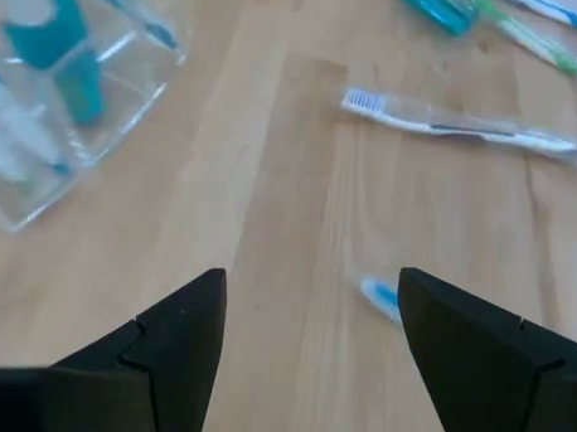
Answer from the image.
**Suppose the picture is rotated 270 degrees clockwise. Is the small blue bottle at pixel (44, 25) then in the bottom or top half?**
Bottom

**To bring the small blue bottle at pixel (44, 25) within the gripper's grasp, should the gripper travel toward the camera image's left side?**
Yes

